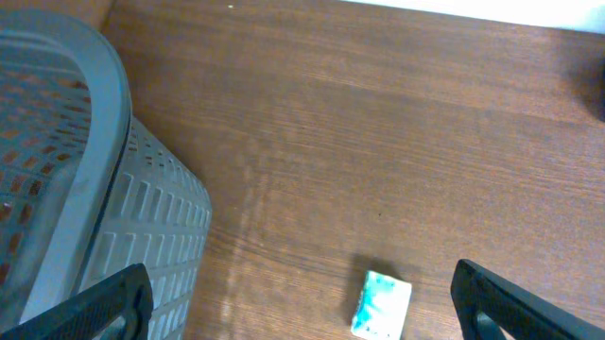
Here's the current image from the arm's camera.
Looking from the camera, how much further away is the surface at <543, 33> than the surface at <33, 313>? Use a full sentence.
The distance from the camera to the surface at <543, 33> minus the distance to the surface at <33, 313> comes out to 31.7 centimeters.
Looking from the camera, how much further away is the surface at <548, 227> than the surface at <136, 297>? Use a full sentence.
The distance from the camera to the surface at <548, 227> minus the distance to the surface at <136, 297> comes out to 29.5 centimeters.
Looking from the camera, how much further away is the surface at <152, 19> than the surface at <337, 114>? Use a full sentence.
The distance from the camera to the surface at <152, 19> minus the distance to the surface at <337, 114> comes out to 7.5 centimeters.
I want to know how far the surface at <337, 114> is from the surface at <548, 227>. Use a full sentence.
The Euclidean distance from the surface at <337, 114> to the surface at <548, 227> measures 30.9 centimeters.
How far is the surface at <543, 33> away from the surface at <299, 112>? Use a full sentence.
In the real scene, the surface at <543, 33> and the surface at <299, 112> are separated by 38.0 centimeters, point to point.
